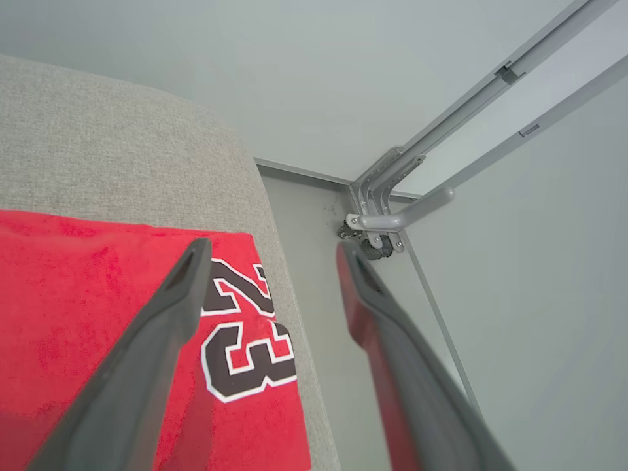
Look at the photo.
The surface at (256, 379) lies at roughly 18.6 cm from the camera.
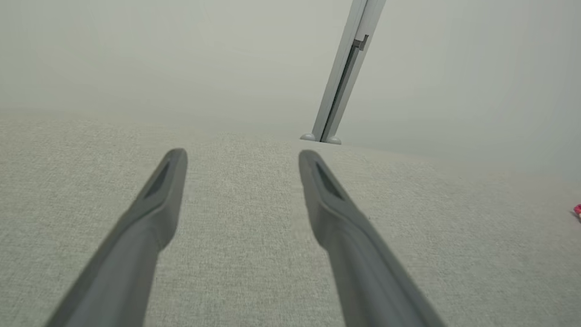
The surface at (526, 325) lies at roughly 25.8 cm from the camera.
